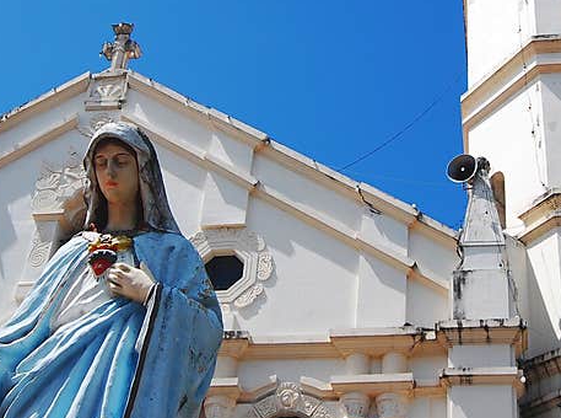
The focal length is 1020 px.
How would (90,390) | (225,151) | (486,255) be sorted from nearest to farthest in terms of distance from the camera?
(90,390) → (486,255) → (225,151)

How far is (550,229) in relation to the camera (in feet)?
44.6

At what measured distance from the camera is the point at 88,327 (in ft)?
18.9

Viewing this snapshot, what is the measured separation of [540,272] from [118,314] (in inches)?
350

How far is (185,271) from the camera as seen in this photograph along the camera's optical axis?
6269 millimetres

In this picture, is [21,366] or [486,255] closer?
[21,366]

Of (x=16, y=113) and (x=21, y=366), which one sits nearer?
(x=21, y=366)

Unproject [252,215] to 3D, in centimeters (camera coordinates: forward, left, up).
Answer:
(1427, 39, -9)

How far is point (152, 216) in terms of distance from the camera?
6.54m

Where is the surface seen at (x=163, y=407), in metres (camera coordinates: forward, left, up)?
(5.42, 0.60, -1.02)

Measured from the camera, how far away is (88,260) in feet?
20.3

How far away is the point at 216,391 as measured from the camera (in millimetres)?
12493

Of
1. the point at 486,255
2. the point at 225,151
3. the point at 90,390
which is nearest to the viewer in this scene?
the point at 90,390

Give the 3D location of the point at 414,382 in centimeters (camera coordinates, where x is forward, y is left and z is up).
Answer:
(1213, -157, -204)

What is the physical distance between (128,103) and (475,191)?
5709 millimetres

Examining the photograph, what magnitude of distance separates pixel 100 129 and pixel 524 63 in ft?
33.6

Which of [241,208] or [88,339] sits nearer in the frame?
[88,339]

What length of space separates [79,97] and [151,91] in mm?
1182

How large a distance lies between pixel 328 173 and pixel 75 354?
8.85 meters

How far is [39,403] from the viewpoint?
18.4ft

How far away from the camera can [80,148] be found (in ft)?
50.6

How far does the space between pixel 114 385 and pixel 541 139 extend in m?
10.4

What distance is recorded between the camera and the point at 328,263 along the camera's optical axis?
13619 mm
